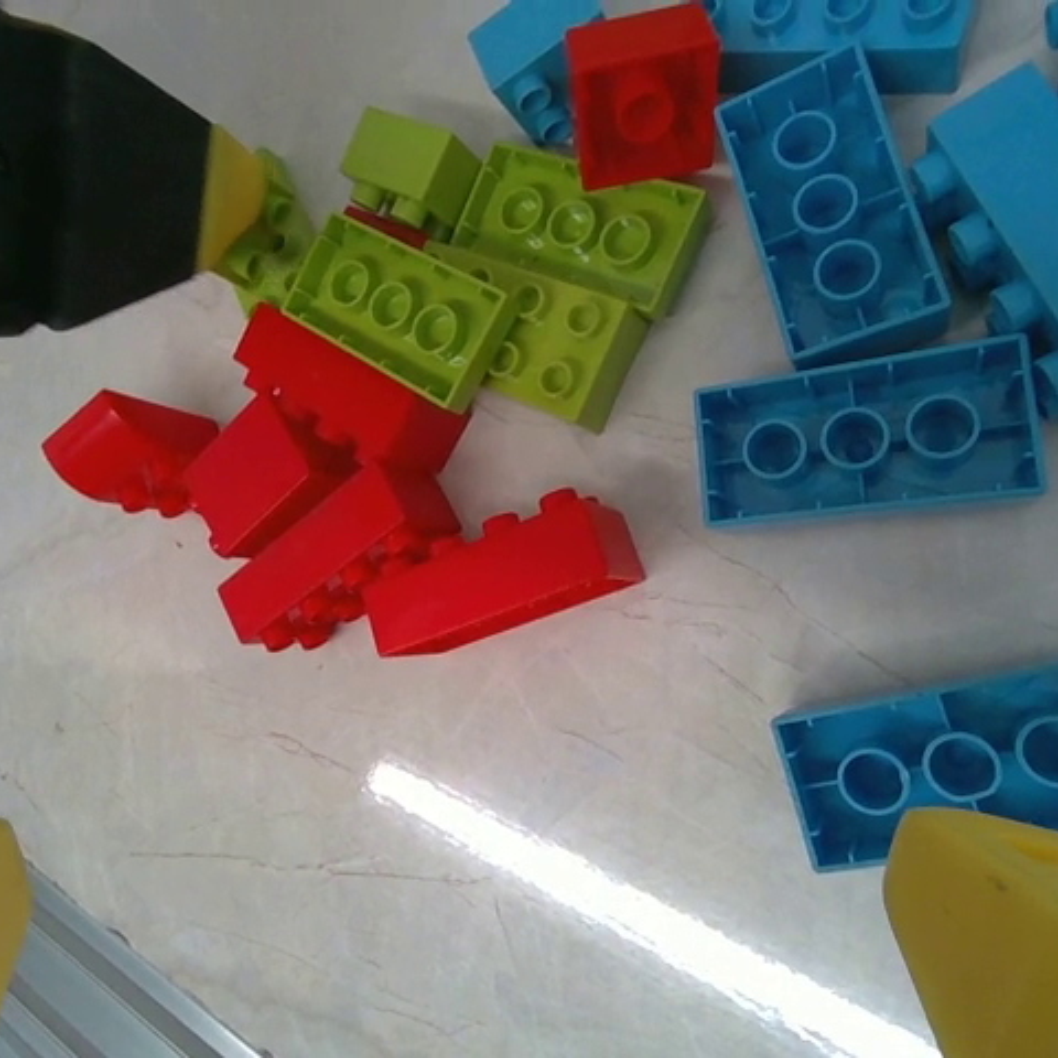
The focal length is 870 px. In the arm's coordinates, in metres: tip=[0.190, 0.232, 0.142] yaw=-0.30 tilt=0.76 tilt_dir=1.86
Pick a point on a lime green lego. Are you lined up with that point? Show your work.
Lime green lego: at (629, 241)
Going straight down, the gripper lands at: (708, 746)
Error right in the image ≈ -0.010 m
Error up in the image ≈ 0.127 m
Image right, in the arm's axes = (cos(yaw), sin(yaw)) = (cos(-0.30), sin(-0.30)) = (0.955, -0.296)
Image up, in the arm's axes = (-sin(yaw), cos(yaw)) = (0.296, 0.955)
Move = error right × image right + error up × image up = -0.010 × (0.955, -0.296) + 0.127 × (0.296, 0.955) = (0.028, 0.124) m
Target = tip + move = (0.190, 0.232) + (0.028, 0.124) = (0.218, 0.356) m
Distance to move = √(0.028² + 0.124²) = 0.127 m
Lined up (within 0.02 m)? 0.127 ≥ 0.02, so no
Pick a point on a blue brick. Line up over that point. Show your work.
Blue brick: at (858, 287)
Going straight down, the gripper lands at: (708, 746)
Error right in the image ≈ 0.042 m
Error up in the image ≈ 0.102 m
Image right, in the arm's axes = (cos(yaw), sin(yaw)) = (cos(-0.30), sin(-0.30)) = (0.955, -0.296)
Image up, in the arm's axes = (-sin(yaw), cos(yaw)) = (0.296, 0.955)
Move = error right × image right + error up × image up = 0.042 × (0.955, -0.296) + 0.102 × (0.296, 0.955) = (0.070, 0.085) m
Target = tip + move = (0.190, 0.232) + (0.070, 0.085) = (0.260, 0.317) m
Distance to move = √(0.070² + 0.085²) = 0.110 m
Lined up already (within 0.02 m)? 0.110 ≥ 0.02, so no
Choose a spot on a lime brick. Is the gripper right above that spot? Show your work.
Lime brick: at (565, 362)
Going straight down, the gripper lands at: (708, 746)
Error right in the image ≈ -0.024 m
Error up in the image ≈ 0.093 m
Image right, in the arm's axes = (cos(yaw), sin(yaw)) = (cos(-0.30), sin(-0.30)) = (0.955, -0.296)
Image up, in the arm's axes = (-sin(yaw), cos(yaw)) = (0.296, 0.955)
Move = error right × image right + error up × image up = -0.024 × (0.955, -0.296) + 0.093 × (0.296, 0.955) = (0.005, 0.096) m
Target = tip + move = (0.190, 0.232) + (0.005, 0.096) = (0.195, 0.328) m
Distance to move = √(0.005² + 0.096²) = 0.096 m
Lined up (within 0.02 m)? 0.096 ≥ 0.02, so no
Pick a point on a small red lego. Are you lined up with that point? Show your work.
Small red lego: at (642, 67)
Going straight down, the gripper lands at: (708, 746)
Error right in the image ≈ 0.003 m
Error up in the image ≈ 0.152 m
Image right, in the arm's axes = (cos(yaw), sin(yaw)) = (cos(-0.30), sin(-0.30)) = (0.955, -0.296)
Image up, in the arm's axes = (-sin(yaw), cos(yaw)) = (0.296, 0.955)
Move = error right × image right + error up × image up = 0.003 × (0.955, -0.296) + 0.152 × (0.296, 0.955) = (0.048, 0.144) m
Target = tip + move = (0.190, 0.232) + (0.048, 0.144) = (0.238, 0.376) m
Distance to move = √(0.048² + 0.144²) = 0.152 m
Lined up (within 0.02 m)? 0.152 ≥ 0.02, so no
